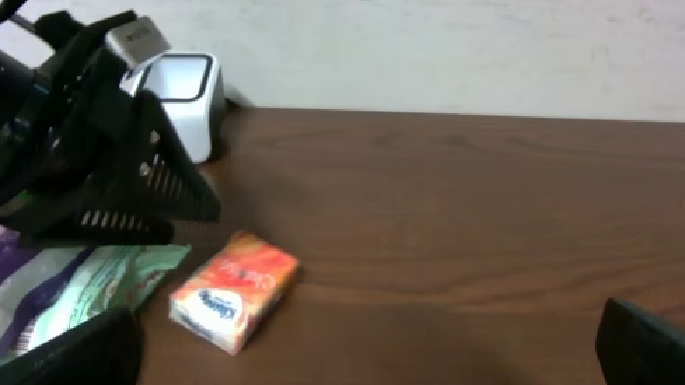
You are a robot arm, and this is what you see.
Prompt: left or right to line up w/ the orange packet?
Response: left

